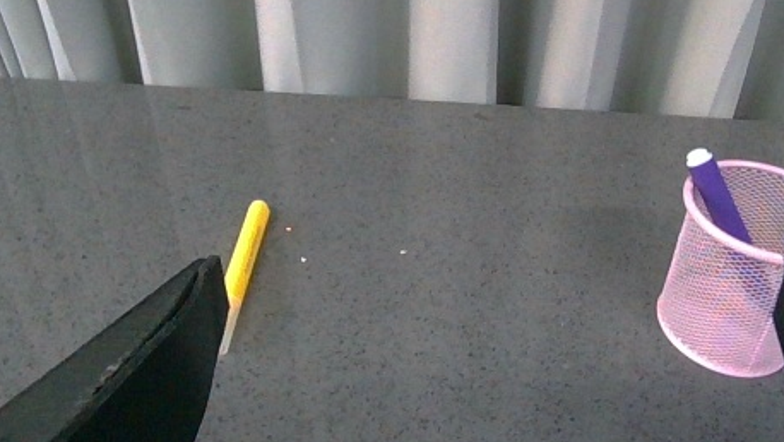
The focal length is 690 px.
The gripper must shift which way to line up with the pen @ [718, 196], left or right? Tell me briefly.
=> To reach the pen @ [718, 196], the hand has to go right.
how far forward must the claw go to be level with the pen @ [718, 196]
Use inches. Tell me briefly.
=> Measured along the approach axis, the fingertips are short of the pen @ [718, 196] by 9.5 inches.
Gripper needs to go left or right to reach the cup @ [745, 269]? Tell me briefly.
=> For alignment with the cup @ [745, 269], the direction of travel is right.
In the approach direction, what's the distance between the fingertips and the cup @ [745, 269], in inches? Tell me briefly.
=> The cup @ [745, 269] lies ahead of the gripper tips, along the gripper axis, by 7.8 inches.
